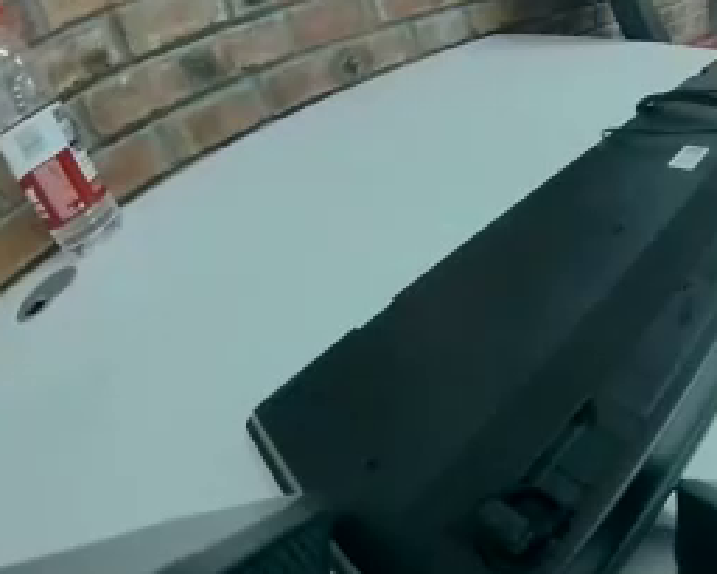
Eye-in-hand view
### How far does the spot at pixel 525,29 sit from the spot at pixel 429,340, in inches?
Around 30.6 inches.

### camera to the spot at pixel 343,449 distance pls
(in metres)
Around 0.130 metres.

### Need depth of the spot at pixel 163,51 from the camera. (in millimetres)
Around 418 millimetres.

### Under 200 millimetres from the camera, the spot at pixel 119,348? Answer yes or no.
No.

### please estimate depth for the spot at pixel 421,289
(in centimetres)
Around 16.0 centimetres.

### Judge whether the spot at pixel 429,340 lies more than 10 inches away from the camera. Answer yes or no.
No.

